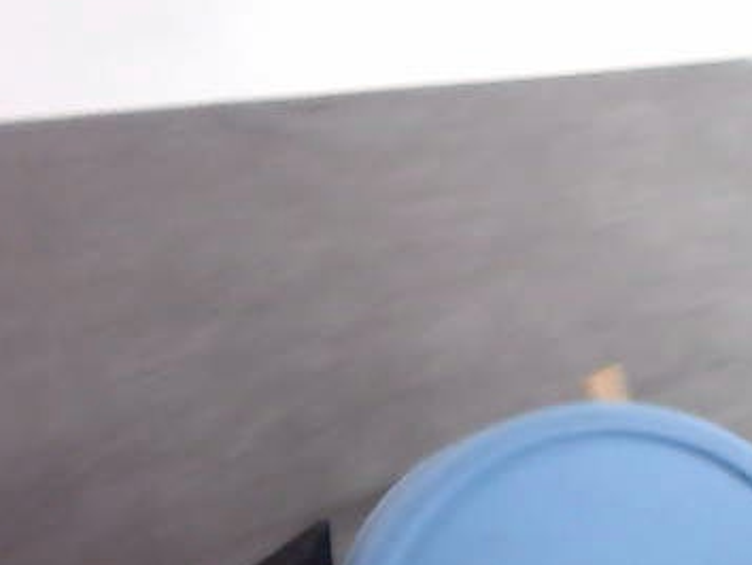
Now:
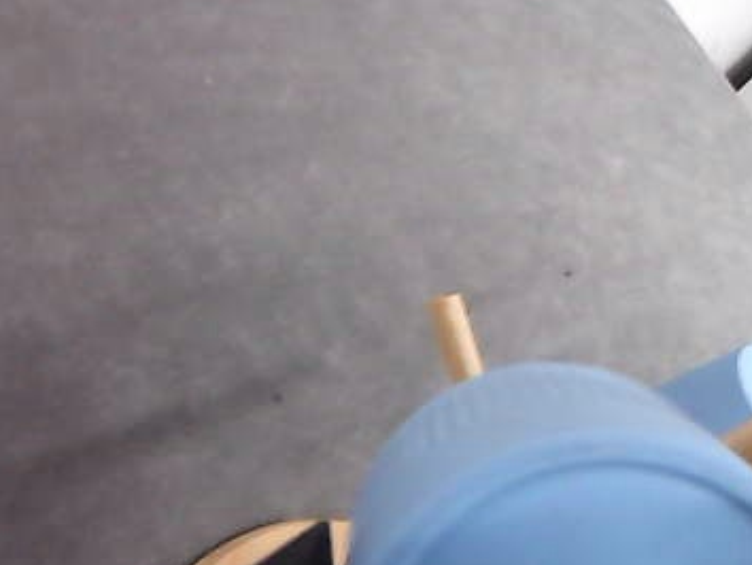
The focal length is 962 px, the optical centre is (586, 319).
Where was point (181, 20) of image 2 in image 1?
[404, 173]
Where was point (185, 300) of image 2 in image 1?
[409, 390]
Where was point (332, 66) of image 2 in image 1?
[519, 199]
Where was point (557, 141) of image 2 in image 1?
[713, 246]
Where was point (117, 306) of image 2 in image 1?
[361, 396]
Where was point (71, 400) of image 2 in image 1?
[329, 466]
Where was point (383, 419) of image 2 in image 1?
hidden
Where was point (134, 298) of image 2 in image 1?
[373, 389]
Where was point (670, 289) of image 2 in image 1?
out of view
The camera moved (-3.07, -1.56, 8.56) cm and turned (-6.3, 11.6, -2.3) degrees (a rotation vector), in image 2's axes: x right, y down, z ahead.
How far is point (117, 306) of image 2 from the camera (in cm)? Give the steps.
Match in image 1: (361, 396)
Lens distortion: small
Without the rotation = (361, 396) rotated by (6.3, -11.6, 2.3) degrees = (142, 278)
Disparity in y = 278 - 306 = -28 px
Pixels from centre = 278 - 319 = -41 px
Depth = (focal length * move down - pixels from centre * move ahead) / disparity = (962 * (-1.56) - (-41) * 8.56) / (-28) = (-1500.72 - (-350.96)) / (-28) = -1149.76 / (-28) = 41.1 cm
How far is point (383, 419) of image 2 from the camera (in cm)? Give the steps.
Match in image 1: hidden, so can't triangulate
Estimated depth: about 46.3 cm
